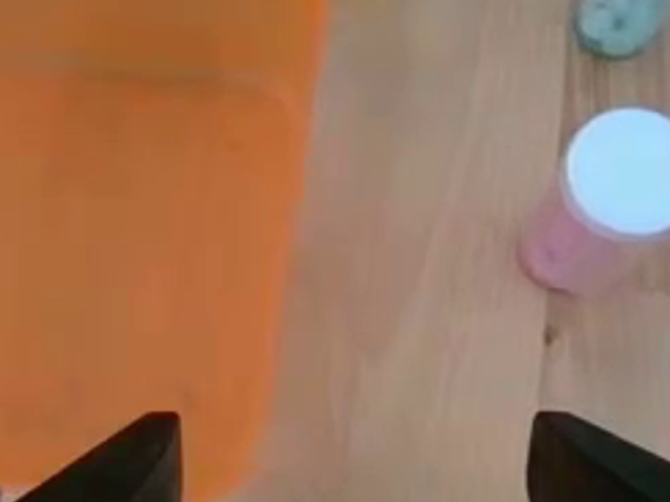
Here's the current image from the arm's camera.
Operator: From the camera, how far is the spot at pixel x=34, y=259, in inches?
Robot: 9.5
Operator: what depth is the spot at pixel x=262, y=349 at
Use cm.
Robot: 23.6
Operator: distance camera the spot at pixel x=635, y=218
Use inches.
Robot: 7.1
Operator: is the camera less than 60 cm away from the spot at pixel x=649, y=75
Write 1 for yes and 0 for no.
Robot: 1
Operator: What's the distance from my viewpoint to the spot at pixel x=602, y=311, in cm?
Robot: 24.0
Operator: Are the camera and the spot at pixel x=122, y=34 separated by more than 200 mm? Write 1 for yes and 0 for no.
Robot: 1
